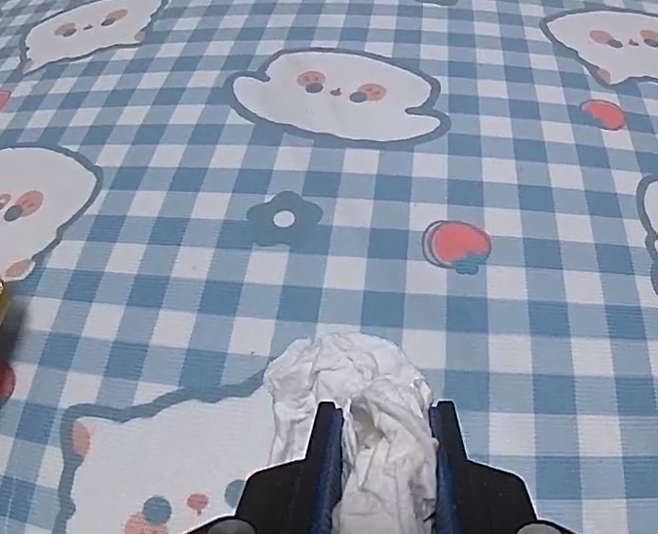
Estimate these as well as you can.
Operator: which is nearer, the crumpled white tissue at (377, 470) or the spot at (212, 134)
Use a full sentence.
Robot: Looking at the crumpled white tissue at (377, 470) and the spot at (212, 134), what sits nearer the lens is the crumpled white tissue at (377, 470).
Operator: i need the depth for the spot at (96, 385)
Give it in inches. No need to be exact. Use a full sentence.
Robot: Looking through the camera, the spot at (96, 385) is about 8 in away.
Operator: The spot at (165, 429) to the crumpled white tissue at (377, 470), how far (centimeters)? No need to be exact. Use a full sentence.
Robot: The real-world distance between the spot at (165, 429) and the crumpled white tissue at (377, 470) is approximately 11 cm.
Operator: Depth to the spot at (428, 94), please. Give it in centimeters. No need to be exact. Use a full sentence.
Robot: Along the camera's viewing axis, the spot at (428, 94) is 28 cm out.
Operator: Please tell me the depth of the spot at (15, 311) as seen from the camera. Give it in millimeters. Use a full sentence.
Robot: Looking through the camera, the spot at (15, 311) is about 224 mm away.
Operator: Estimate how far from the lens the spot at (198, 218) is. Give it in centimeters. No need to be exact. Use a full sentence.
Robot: The spot at (198, 218) lies at roughly 24 cm from the camera.
